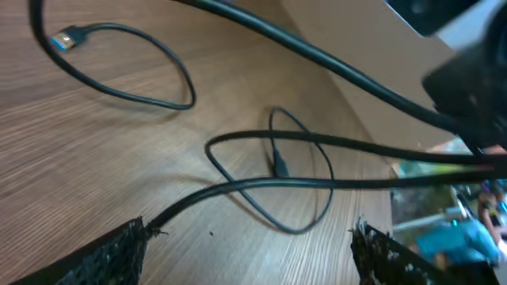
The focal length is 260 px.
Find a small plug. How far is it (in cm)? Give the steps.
Location: (69, 38)
Opposite edges: (64, 28), (73, 47)
Apparent size = sqrt((73 - 64)^2 + (47 - 28)^2) = 21 px
Physical size ≈ 1.9 cm
Distance = focal length * physical size / apparent size = 260 * 1.9 / 21 = 23.5 cm
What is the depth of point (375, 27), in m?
0.711
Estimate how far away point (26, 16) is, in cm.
21.3
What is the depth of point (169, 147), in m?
0.260
